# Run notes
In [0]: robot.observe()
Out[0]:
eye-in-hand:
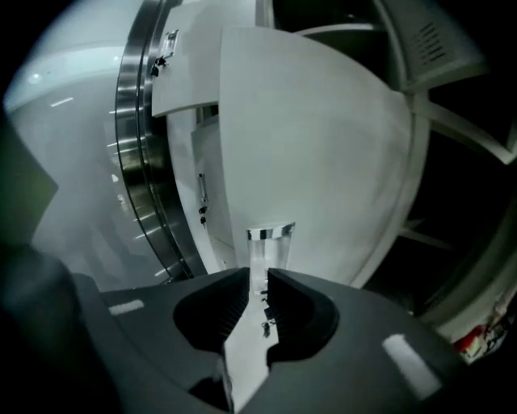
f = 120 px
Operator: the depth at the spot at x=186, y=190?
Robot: about 428 millimetres
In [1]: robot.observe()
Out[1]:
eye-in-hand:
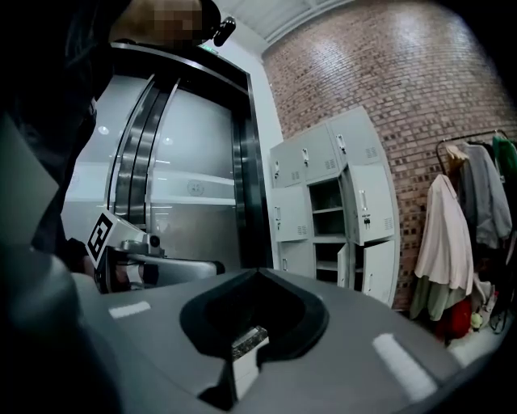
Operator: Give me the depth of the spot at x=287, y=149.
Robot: about 1045 millimetres
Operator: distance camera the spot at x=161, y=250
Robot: about 150 millimetres
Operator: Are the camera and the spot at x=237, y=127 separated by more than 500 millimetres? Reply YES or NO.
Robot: YES
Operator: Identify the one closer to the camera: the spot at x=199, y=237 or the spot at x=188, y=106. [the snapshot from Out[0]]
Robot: the spot at x=188, y=106
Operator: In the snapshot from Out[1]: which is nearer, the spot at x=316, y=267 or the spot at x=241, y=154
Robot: the spot at x=316, y=267
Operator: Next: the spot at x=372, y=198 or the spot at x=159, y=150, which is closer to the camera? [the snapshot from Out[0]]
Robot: the spot at x=372, y=198
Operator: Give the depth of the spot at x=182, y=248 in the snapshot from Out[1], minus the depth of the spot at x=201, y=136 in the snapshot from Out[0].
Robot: 389 millimetres
